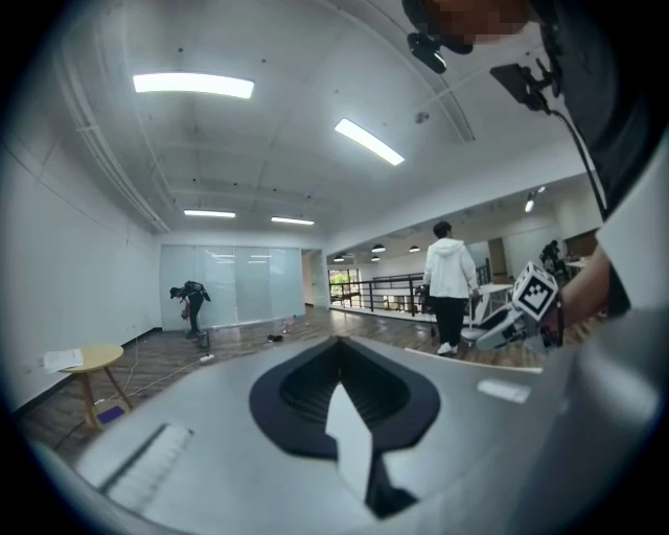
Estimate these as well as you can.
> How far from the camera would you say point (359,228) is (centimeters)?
About 419.6 cm.
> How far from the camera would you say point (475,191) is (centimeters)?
About 199.7 cm.
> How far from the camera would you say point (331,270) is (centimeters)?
About 533.6 cm.
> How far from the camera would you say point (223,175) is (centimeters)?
About 266.5 cm.
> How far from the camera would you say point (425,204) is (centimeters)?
About 273.9 cm.
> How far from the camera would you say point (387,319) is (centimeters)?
About 343.3 cm.
